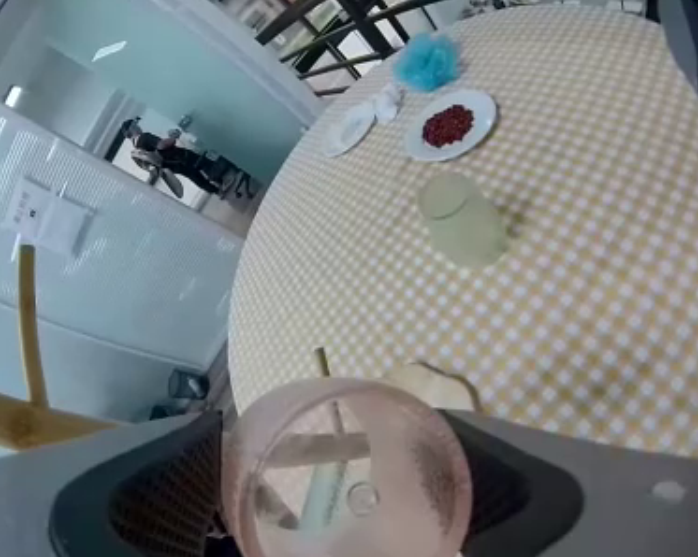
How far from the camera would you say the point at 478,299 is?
29.7 cm

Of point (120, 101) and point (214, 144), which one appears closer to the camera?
point (214, 144)

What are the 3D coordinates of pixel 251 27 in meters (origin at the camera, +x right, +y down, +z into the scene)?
(-1.440, -3.883, 3.320)

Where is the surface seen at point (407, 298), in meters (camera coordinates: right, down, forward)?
(0.074, 0.025, 0.357)

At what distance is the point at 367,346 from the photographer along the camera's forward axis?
0.366 metres

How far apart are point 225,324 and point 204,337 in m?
0.197

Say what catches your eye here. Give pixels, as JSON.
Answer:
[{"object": "pink cup", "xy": [345, 498]}]

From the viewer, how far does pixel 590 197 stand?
24.8cm

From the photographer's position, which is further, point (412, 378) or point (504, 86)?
point (504, 86)

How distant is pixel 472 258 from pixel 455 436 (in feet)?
0.837

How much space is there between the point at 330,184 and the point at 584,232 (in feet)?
1.493

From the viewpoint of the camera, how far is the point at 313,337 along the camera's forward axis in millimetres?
436

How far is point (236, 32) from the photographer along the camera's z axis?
121.8cm

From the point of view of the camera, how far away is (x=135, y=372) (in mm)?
1823

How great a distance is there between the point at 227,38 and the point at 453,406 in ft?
6.294

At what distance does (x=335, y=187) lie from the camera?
0.551 metres

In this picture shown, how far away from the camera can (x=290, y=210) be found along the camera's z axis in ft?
2.081
